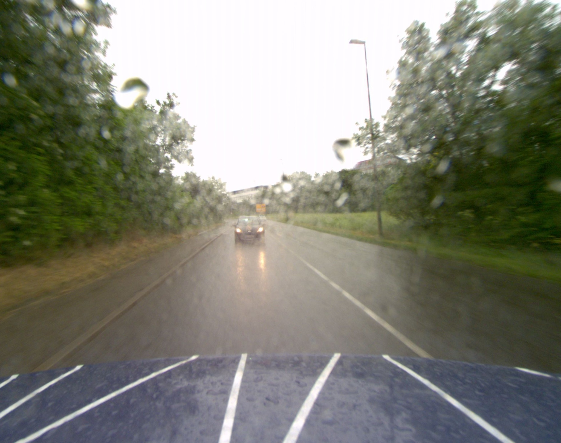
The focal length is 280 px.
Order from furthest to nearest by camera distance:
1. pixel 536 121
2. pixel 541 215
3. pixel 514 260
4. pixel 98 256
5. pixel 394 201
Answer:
pixel 394 201 → pixel 536 121 → pixel 541 215 → pixel 98 256 → pixel 514 260

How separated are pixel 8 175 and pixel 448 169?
560 inches

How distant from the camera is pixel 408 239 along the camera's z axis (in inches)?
517

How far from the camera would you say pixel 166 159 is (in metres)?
17.5

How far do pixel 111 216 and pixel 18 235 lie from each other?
145 inches

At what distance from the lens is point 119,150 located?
10285 mm

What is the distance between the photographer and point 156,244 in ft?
45.6

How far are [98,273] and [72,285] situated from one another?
1284 mm

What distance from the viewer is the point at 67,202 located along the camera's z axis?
722cm

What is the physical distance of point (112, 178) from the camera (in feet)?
31.4

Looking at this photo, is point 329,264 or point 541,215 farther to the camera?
point 541,215

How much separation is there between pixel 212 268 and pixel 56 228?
4471mm

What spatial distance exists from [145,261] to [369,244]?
9.97 m

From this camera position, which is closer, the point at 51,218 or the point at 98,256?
the point at 51,218

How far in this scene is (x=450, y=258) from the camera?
8766 mm

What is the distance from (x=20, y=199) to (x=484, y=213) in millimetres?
13936

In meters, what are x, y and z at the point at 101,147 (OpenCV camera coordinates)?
(-6.51, -2.67, 9.10)

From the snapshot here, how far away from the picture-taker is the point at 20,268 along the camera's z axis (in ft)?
18.9

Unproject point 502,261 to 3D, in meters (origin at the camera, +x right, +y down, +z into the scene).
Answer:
(5.95, 1.07, 8.43)

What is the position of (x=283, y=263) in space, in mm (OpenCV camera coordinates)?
(1, 1384, 9153)

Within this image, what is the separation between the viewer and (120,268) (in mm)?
8836

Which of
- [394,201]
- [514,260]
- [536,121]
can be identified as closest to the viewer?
[514,260]

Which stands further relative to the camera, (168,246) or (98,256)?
(168,246)
